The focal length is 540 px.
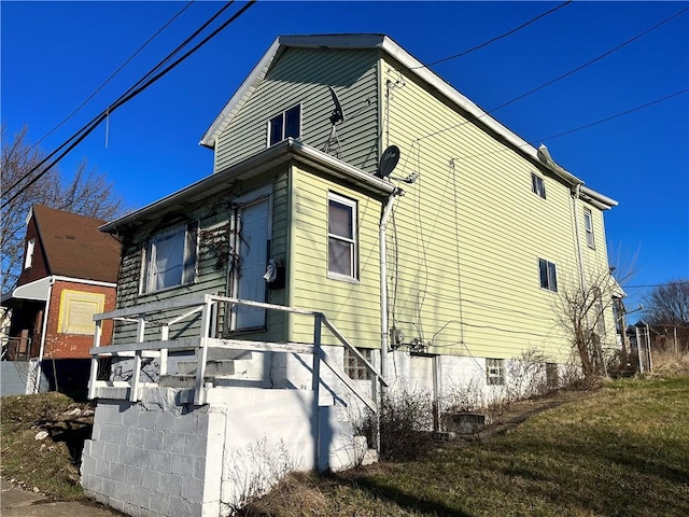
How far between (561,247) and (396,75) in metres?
9.05

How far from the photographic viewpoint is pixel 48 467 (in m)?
8.75

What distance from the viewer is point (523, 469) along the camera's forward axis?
21.9 feet

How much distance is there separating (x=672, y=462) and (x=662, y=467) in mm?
340

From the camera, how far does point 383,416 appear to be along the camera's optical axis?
8305 mm

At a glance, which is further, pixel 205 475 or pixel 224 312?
pixel 224 312

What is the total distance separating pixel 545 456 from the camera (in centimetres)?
727

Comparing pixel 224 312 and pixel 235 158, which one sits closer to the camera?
pixel 224 312

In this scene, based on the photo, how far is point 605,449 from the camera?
7.58m

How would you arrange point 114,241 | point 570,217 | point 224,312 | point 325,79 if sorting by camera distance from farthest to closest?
point 114,241 > point 570,217 > point 325,79 > point 224,312

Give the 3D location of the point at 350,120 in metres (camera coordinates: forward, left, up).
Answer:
(11.84, -0.13, 3.05)

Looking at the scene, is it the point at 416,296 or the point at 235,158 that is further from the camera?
the point at 235,158

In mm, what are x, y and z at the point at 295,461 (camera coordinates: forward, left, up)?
(6590, 600, -2486)

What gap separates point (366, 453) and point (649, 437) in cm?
442

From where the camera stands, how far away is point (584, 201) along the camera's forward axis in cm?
2000

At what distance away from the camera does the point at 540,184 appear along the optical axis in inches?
686

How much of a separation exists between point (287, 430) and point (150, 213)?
6971mm

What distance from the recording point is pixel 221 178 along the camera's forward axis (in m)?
9.66

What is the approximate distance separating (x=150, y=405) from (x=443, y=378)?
6567 mm

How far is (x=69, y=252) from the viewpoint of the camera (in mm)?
21672

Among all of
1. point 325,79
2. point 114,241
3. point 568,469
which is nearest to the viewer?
point 568,469

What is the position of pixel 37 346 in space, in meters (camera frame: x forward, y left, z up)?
(19.44, 11.11, -3.17)

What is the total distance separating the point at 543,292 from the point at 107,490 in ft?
42.3
